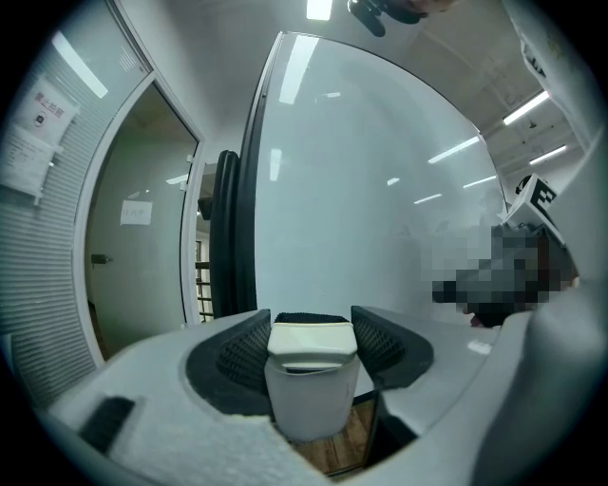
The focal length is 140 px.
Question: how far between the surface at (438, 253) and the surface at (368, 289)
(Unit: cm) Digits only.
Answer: 14.4

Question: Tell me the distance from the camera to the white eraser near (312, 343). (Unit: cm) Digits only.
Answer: 6.5

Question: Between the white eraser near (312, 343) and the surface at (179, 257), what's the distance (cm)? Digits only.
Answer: 162.5

